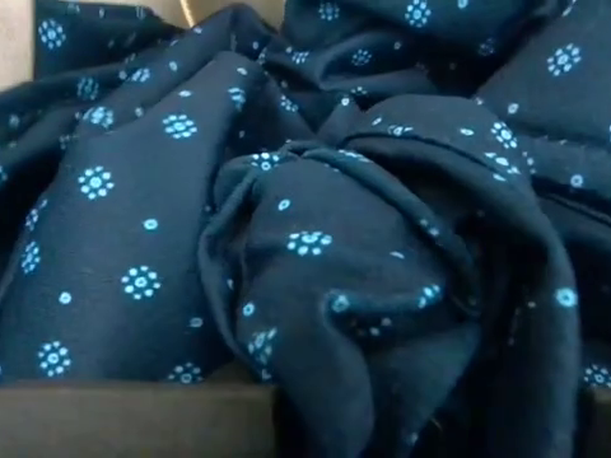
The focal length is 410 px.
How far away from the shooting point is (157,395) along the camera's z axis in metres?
0.04

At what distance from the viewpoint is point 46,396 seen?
1.41 inches

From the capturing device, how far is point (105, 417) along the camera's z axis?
3.5 cm

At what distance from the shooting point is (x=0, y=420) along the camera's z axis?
3.6cm

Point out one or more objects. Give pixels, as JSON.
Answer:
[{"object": "dotted navy garment", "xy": [316, 229]}]

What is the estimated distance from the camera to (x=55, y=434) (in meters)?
0.04
